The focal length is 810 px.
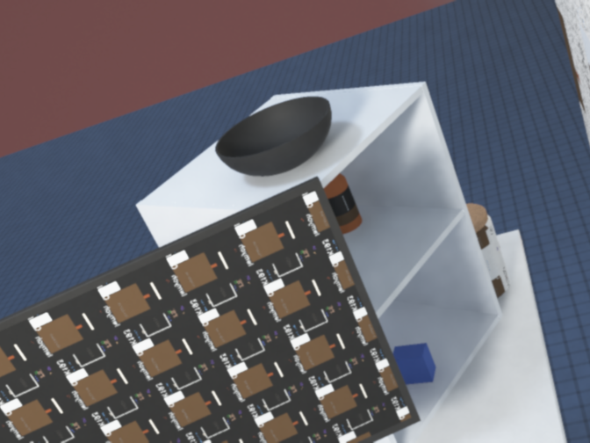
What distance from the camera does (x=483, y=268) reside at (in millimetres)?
1237

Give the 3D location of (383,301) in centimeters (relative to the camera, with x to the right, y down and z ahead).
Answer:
(11.7, 10.5, 106.5)

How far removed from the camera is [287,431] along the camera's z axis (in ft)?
2.996

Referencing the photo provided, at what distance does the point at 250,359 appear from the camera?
2.841 feet

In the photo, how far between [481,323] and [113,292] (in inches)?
26.62

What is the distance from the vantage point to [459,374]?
3.945 feet

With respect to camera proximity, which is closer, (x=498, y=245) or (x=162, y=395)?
(x=162, y=395)

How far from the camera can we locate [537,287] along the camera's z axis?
255.1 centimetres

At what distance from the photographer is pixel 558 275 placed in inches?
100.89

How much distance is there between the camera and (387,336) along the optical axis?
52.75 inches

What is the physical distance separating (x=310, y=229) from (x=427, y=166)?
41.5 centimetres

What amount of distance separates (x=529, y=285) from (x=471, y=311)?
0.110 metres

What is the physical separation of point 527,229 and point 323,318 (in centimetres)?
214.0

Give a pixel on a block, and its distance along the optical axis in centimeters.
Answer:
(415, 363), 119.0 centimeters

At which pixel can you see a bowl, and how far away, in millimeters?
(275,134), 1101 millimeters

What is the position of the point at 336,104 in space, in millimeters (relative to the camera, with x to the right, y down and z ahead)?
(60, -170, 1165)

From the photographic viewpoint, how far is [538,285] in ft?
8.400
